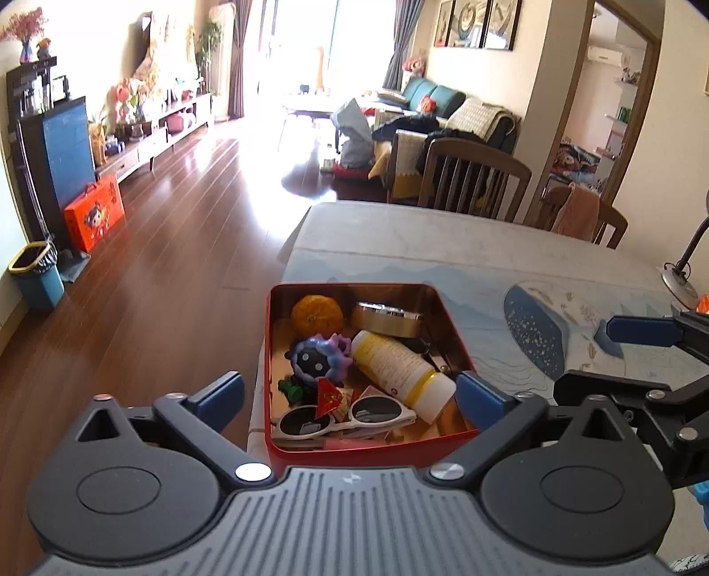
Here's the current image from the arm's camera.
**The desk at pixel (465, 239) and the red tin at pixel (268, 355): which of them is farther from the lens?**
The desk lies farther out.

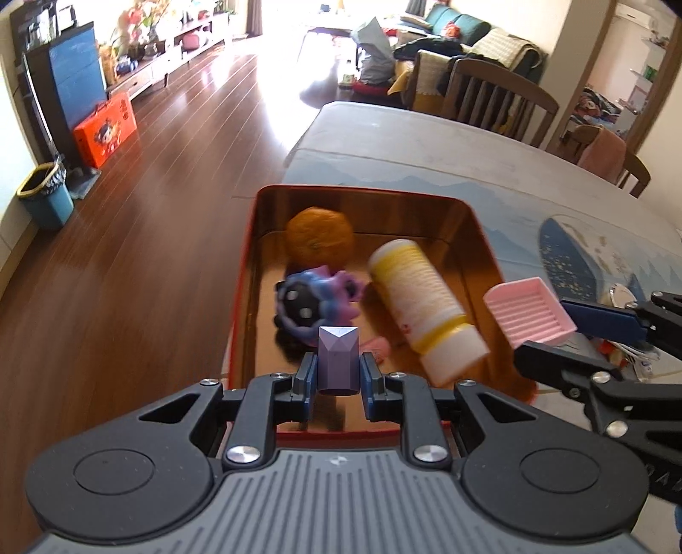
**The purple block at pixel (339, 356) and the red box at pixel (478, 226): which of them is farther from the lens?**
The red box lies farther out.

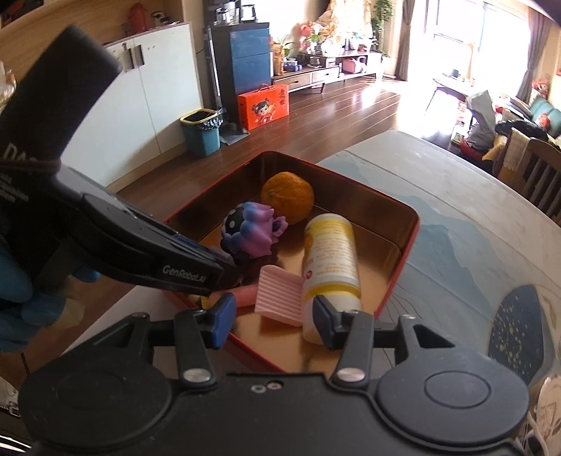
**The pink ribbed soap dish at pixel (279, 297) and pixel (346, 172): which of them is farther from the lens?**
Pixel (346, 172) lies farther out.

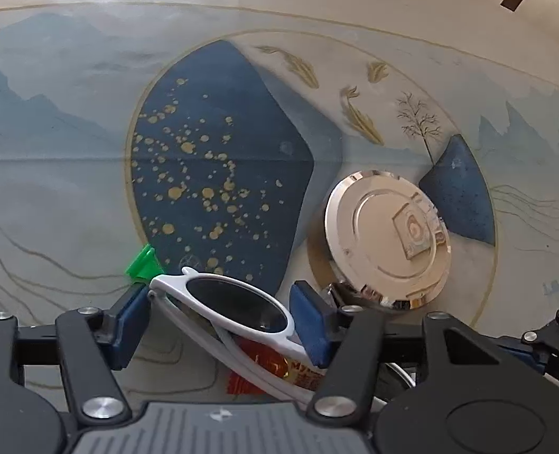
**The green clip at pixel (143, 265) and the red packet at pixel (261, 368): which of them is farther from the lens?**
The green clip lies farther out.

